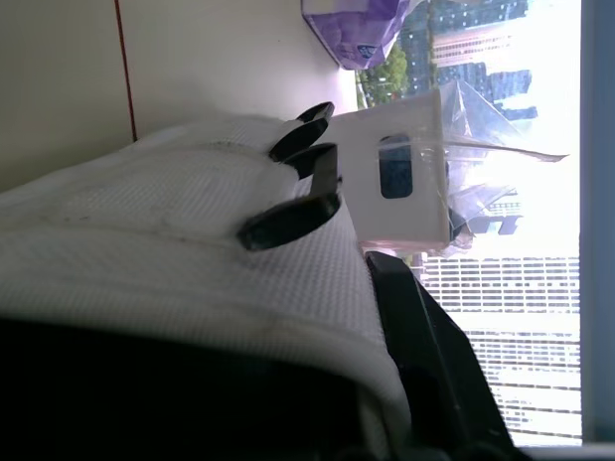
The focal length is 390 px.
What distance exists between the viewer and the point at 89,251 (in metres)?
0.056

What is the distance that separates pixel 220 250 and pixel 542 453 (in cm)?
5.3

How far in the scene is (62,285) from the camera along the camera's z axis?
51 millimetres

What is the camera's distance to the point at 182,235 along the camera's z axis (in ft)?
0.204

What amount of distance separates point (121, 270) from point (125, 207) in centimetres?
1.4

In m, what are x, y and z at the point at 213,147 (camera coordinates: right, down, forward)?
(-0.025, -0.022, 0.102)

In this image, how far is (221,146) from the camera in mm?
104

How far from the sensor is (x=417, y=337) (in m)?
0.063

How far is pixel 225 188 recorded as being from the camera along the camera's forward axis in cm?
7.7

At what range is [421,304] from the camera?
0.068 meters

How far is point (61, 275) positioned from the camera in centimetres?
5.2

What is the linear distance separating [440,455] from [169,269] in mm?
47

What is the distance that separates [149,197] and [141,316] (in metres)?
0.024

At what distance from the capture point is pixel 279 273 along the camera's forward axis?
2.37 inches

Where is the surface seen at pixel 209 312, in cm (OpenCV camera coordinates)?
(-1.4, 1.2, 5.5)

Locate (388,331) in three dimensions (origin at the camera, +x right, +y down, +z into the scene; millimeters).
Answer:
(14, 17, 64)
